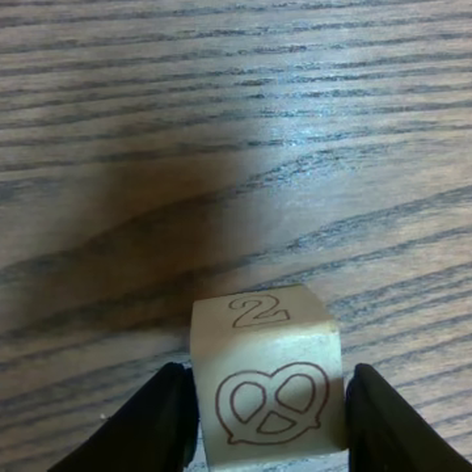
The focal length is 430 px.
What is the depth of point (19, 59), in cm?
9.9
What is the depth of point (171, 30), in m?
0.102
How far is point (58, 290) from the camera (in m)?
0.108
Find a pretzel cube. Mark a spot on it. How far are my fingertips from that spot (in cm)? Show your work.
Where the fingertips would meet: at (254, 388), depth: about 9.5 cm
Pretzel cube: at (264, 333), depth: about 8.7 cm
Ahead = object depth - fingertip depth = 8.7 - 9.5 = -0.8 cm
Right of the fingertips: about 0.2 cm
Down from the fingertips: about -1.4 cm
Straight-line distance = sqrt(ahead^2 + right^2 + down^2) = sqrt((-0.8)^2 + 0.2^2 + (-1.4)^2) = 1.6 cm
